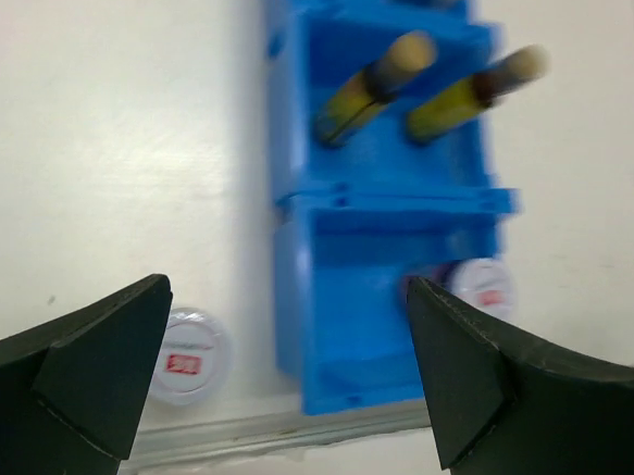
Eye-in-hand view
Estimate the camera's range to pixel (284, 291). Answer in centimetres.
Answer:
The camera is 35.0cm from pixel (284, 291).
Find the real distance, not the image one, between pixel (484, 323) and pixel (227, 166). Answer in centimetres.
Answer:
Close to 32.9cm.
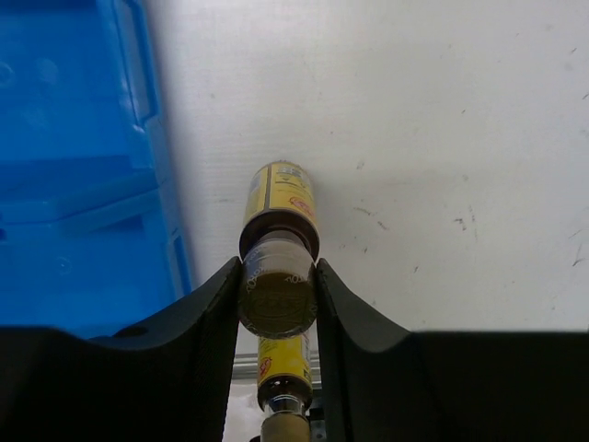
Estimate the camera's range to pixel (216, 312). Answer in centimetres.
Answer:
The camera is 9.8cm from pixel (216, 312).
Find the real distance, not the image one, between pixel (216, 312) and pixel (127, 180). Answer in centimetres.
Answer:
Close to 14.6cm.
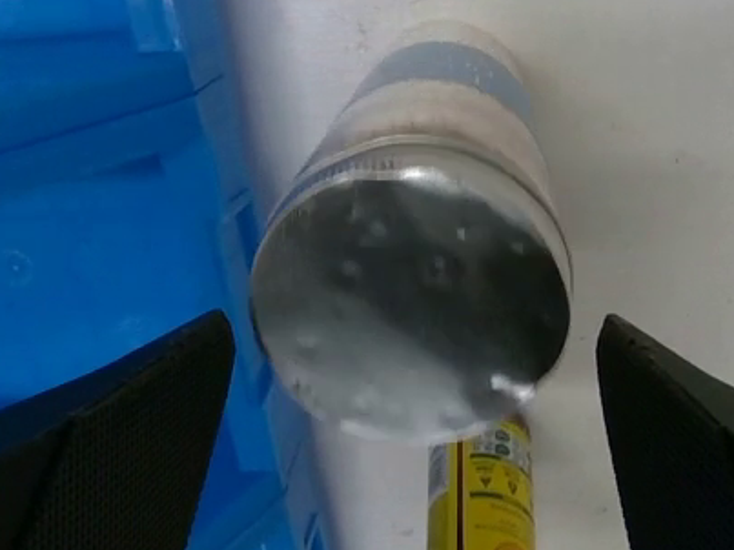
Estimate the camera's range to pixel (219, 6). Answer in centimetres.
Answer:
The camera is 25.3cm from pixel (219, 6).
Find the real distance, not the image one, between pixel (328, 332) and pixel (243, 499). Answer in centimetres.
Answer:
Close to 15.6cm.
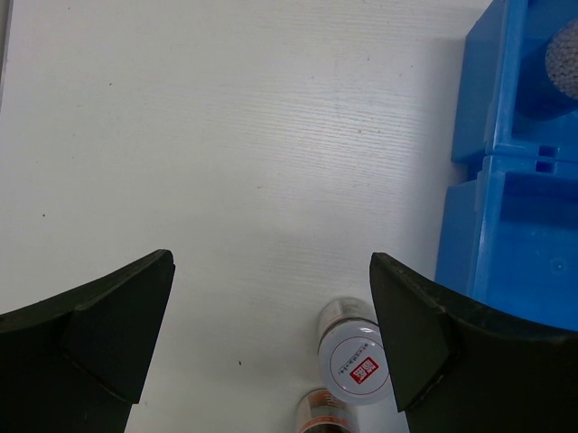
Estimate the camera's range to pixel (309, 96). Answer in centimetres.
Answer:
The camera is 36.1cm from pixel (309, 96).
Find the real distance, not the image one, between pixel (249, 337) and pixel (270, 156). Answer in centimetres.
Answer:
Close to 19.0cm.
